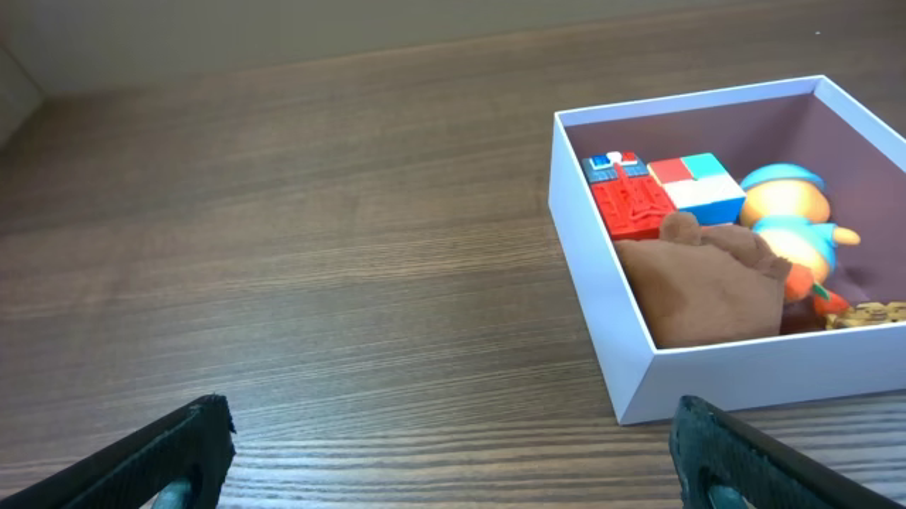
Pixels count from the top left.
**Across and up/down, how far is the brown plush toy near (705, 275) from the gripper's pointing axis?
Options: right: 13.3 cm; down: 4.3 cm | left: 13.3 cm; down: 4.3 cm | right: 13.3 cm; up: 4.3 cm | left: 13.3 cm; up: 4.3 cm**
right: 13.3 cm; down: 4.3 cm

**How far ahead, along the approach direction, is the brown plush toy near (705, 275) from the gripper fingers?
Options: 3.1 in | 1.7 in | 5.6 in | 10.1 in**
5.6 in

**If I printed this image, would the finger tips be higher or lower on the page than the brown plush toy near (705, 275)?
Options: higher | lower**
lower

